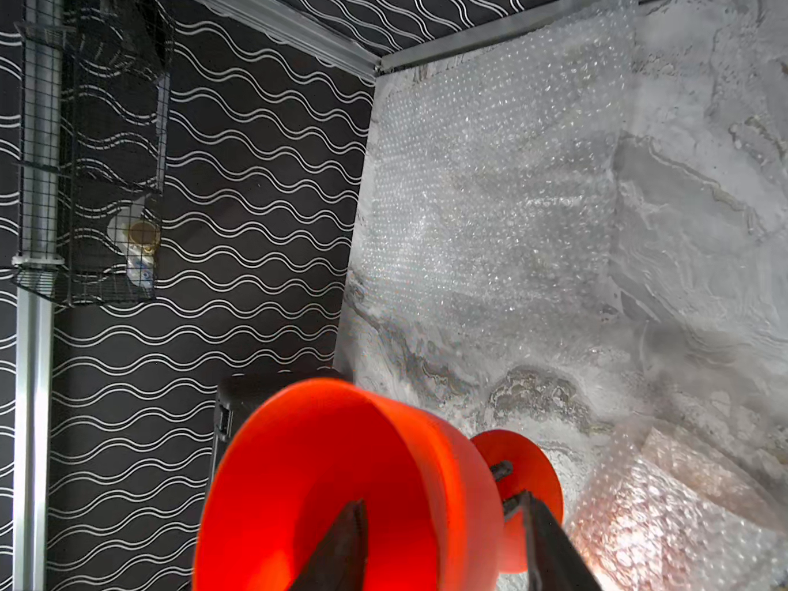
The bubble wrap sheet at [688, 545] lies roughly 10.4 inches from the fingertips.
